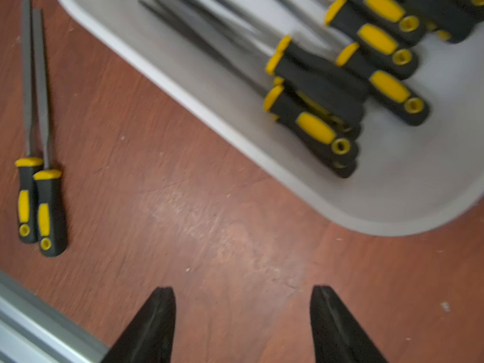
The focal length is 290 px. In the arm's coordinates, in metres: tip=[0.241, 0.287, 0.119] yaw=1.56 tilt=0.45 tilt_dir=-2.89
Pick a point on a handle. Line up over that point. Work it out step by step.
Handle: at (48, 177)
Where the gripper would land: (268, 214)
Error right in the image ~ -0.161 m
Error up in the image ~ 0.021 m
Image right, in the arm's axes = (cos(yaw), sin(yaw)) = (cos(1.56), sin(1.56)) = (0.011, 1.000)
Image up, in the arm's axes = (-sin(yaw), cos(yaw)) = (-1.000, 0.011)
Move = error right * image right + error up * image up = -0.161 * (0.011, 1.000) + 0.021 * (-1.000, 0.011) = (-0.023, -0.161) m
Goal = tip + move = (0.241, 0.287) + (-0.023, -0.161) = (0.218, 0.126) m
Distance to move = sqrt((-0.023)**2 + (-0.161)**2) = 0.163 m
Lined up before moving (within 0.02 m)? 0.163 >= 0.02, so no
